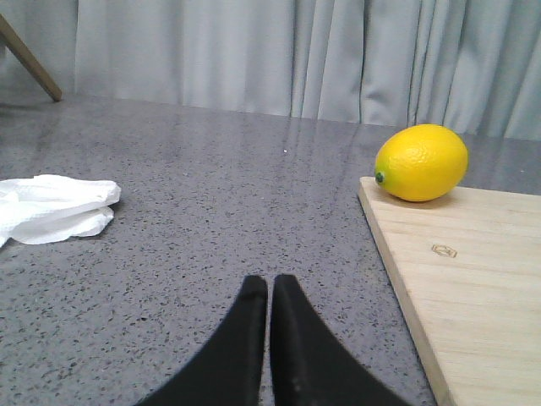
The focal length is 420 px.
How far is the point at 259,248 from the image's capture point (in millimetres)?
325

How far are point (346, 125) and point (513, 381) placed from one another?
56.9cm

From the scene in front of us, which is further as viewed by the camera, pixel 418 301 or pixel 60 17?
pixel 60 17

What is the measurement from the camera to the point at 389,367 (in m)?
0.225

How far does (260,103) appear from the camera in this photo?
751mm

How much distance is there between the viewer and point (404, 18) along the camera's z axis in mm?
679

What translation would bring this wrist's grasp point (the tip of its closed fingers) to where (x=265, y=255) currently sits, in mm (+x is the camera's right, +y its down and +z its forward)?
(-4, 19, 199)

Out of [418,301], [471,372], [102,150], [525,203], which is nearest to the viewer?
[471,372]

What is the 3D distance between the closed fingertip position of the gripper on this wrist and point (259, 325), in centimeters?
3.1

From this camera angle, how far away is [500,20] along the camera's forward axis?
0.679 meters

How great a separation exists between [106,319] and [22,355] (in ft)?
0.142

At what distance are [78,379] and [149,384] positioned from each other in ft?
0.111

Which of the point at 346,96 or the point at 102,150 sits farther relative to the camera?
the point at 346,96

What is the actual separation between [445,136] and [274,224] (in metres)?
0.169

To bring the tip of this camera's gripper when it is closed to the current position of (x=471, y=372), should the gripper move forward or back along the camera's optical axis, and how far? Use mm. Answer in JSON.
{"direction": "forward", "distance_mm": 86}

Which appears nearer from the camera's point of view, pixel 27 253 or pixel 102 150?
pixel 27 253

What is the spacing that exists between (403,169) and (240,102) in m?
0.449

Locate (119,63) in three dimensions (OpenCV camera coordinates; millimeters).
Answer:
(-262, -213, 726)

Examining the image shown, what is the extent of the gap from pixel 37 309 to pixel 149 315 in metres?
0.063

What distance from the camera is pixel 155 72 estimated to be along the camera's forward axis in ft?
2.414

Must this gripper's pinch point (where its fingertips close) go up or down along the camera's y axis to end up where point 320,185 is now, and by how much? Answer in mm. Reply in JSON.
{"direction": "up", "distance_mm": 34}

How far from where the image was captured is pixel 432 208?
0.378 meters

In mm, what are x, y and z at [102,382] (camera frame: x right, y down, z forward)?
(-80, 93, 200)

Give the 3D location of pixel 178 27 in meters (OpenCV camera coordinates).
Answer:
(-0.159, -0.274, 0.724)

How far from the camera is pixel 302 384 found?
6.6 cm

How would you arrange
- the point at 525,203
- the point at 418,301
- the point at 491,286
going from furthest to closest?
the point at 525,203 → the point at 491,286 → the point at 418,301

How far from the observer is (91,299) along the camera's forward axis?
254 millimetres
